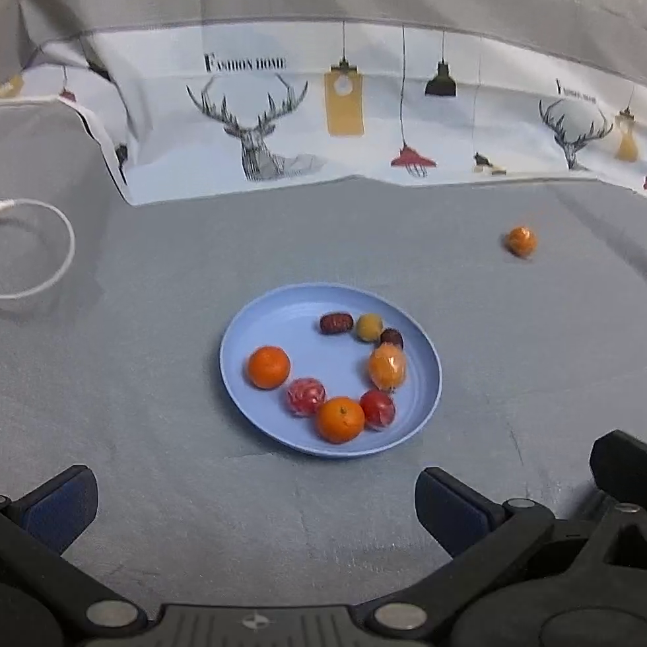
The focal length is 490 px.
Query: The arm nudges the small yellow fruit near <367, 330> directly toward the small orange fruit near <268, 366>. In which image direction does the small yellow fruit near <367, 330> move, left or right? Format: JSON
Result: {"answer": "left"}
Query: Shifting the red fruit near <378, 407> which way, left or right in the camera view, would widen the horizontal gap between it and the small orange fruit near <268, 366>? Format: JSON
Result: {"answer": "right"}
